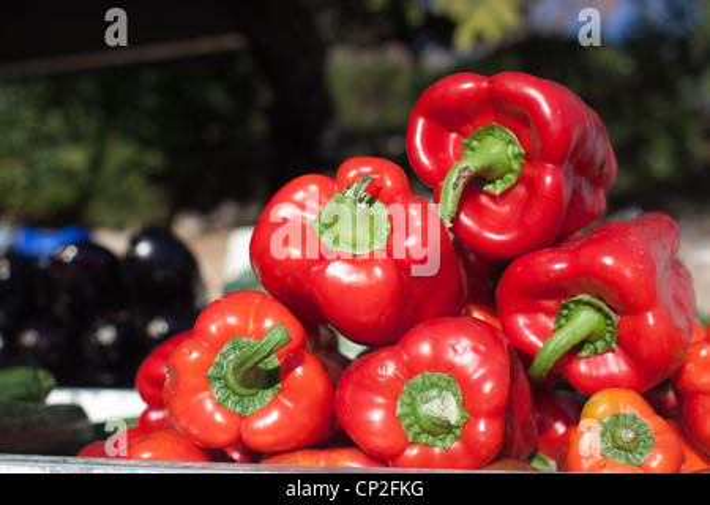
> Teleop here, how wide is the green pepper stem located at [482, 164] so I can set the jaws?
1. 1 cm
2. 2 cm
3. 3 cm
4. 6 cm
3. 3 cm
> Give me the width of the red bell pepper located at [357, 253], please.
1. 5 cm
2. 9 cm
2. 9 cm
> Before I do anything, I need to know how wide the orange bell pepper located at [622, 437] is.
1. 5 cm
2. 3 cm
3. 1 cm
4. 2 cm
1. 5 cm
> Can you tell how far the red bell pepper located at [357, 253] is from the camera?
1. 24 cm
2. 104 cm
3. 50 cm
3. 50 cm
